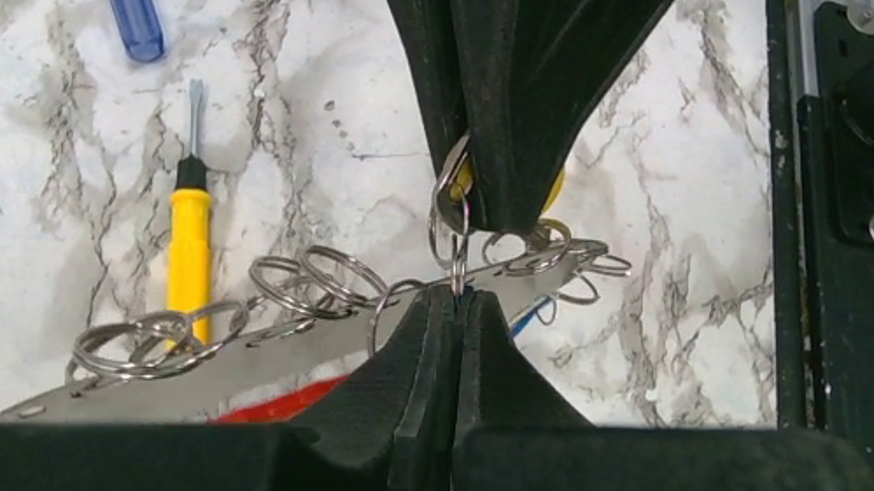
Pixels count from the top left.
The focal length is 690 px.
(1) Suppose the yellow-handled screwdriver at 188,239 was the goal and the gripper had been traveling to the left as the camera sees it. Has it stopped short or overshot?
Solution: stopped short
(2) Quick one, camera's view: which side of the yellow-handled screwdriver at 188,239 is closer to the gripper, right or left?
Solution: right
